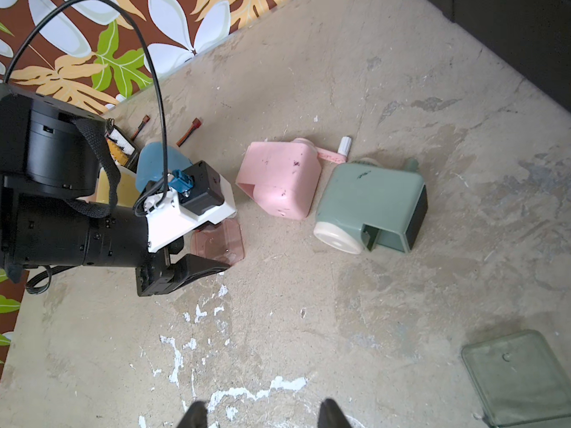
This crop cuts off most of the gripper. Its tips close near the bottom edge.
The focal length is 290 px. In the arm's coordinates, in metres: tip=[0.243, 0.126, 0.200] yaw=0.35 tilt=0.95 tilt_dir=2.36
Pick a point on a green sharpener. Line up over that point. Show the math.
Green sharpener: pixel (370, 206)
Spot straight below the gripper: (374, 390)
Gap right in the image ≈ 0.025 m
Gap up in the image ≈ 0.130 m
Image right, in the arm's axes = (cos(yaw), sin(yaw)) = (cos(0.35), sin(0.35)) = (0.939, 0.343)
Image up, in the arm's axes = (-sin(yaw), cos(yaw)) = (-0.343, 0.939)
Move = gap right · image right + gap up · image up = 0.025 · (0.939, 0.343) + 0.130 · (-0.343, 0.939) = (-0.021, 0.131) m
Goal = tip + move = (0.243, 0.126) + (-0.021, 0.131) = (0.222, 0.257) m
Length of the move = √((-0.021)² + 0.131²) = 0.133 m
Lined up before the move (within 0.02 m)? 0.133 ≥ 0.02, so no
